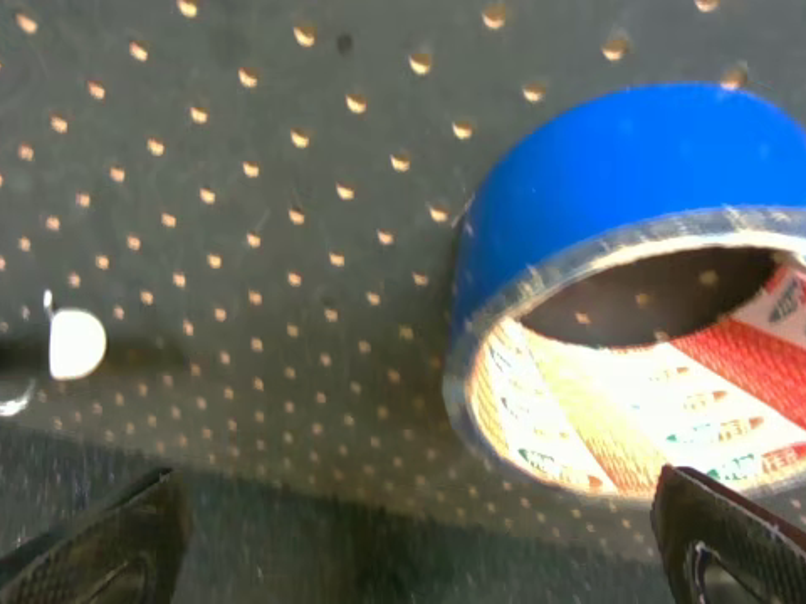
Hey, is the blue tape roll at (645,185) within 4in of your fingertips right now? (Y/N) Y
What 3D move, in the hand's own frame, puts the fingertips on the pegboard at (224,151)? left by 2.1in, then up by 1.7in, then forward by 2.8in
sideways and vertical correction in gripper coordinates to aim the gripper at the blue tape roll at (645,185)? right by 1.5in, then up by 1.8in
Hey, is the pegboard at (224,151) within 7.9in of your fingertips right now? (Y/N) Y
